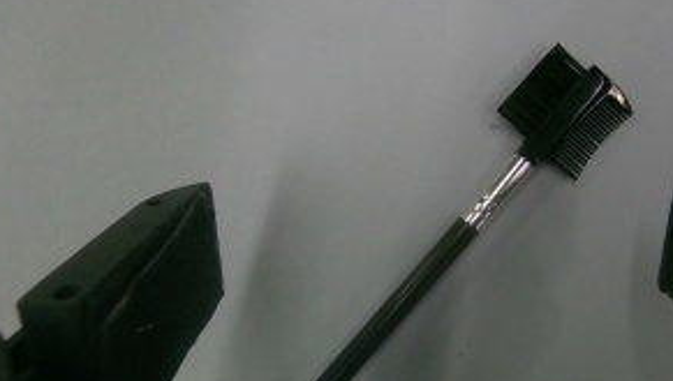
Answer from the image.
Quick one: depth of pixel (163,232)? A rough figure will do.
=> Roughly 78 mm
Depth reading at pixel (142,218)? A rough figure will do.
=> Roughly 82 mm
Compute the norm of the vector from pixel (33,21) to pixel (313,24). A rough figure will do.
=> Roughly 72 mm
Tell me the distance between pixel (163,232) and pixel (359,49). A rough figure will do.
=> Roughly 71 mm
Let me know the depth of pixel (359,49). A rough figure will do.
=> Roughly 127 mm
Report the point-to-point distance between pixel (142,218) and pixel (563,347). A rough figure will do.
=> Roughly 97 mm
Camera-to-pixel (313,24) range? A rough figure will do.
=> Roughly 128 mm
How far from the camera would you say pixel (33,21) is? A rough figure will do.
=> Roughly 136 mm
